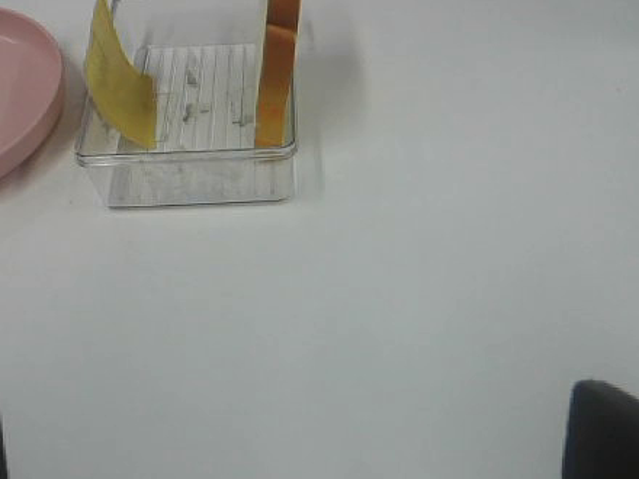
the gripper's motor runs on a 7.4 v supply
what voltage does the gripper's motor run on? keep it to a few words 7.4 v
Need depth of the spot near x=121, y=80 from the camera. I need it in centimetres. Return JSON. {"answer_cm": 49.2}
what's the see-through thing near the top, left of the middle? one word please container
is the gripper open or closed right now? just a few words it's open
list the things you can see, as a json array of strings ["clear plastic container", "yellow curved piece", "orange strip", "pink round dish", "white surface", "black gripper fingers"]
